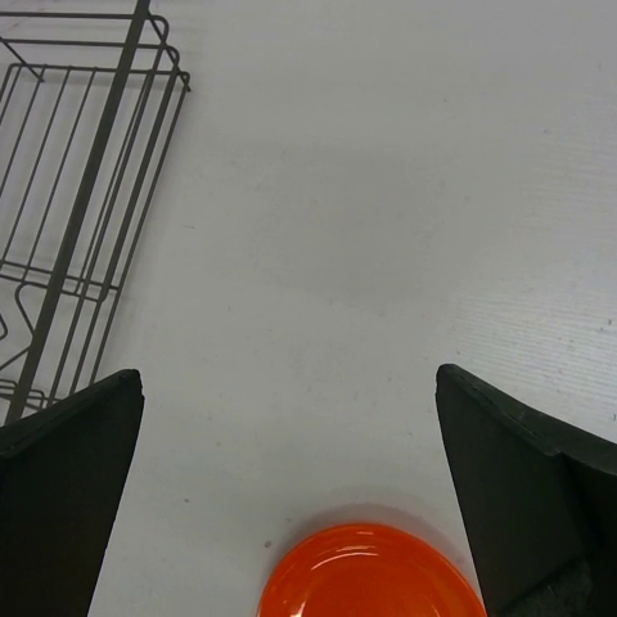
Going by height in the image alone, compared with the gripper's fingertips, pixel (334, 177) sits higher.
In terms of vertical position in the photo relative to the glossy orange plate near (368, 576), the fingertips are further up.
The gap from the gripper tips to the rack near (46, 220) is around 40.5 centimetres.
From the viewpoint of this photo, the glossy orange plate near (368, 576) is 32.4 centimetres away.
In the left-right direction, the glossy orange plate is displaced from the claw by 4.5 centimetres to the right.
